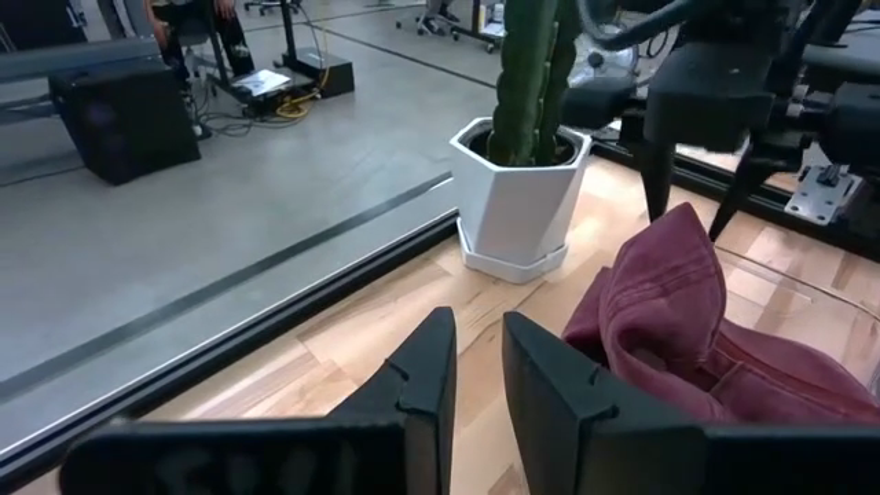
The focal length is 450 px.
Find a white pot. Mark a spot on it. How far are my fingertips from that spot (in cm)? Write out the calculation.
Where the fingertips would meet: at (485, 329), depth: about 11.0 cm
White pot: at (517, 200), depth: about 43.1 cm
Ahead = object depth - fingertip depth = 43.1 - 11.0 = 32.1 cm
Right of the fingertips: about 6.1 cm
Down from the fingertips: about -6.8 cm
Straight-line distance = sqrt(ahead^2 + right^2 + down^2) = sqrt(32.1^2 + 6.1^2 + (-6.8)^2) = 33.4 cm
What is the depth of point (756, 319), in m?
0.470
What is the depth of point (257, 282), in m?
1.808
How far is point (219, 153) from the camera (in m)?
2.684
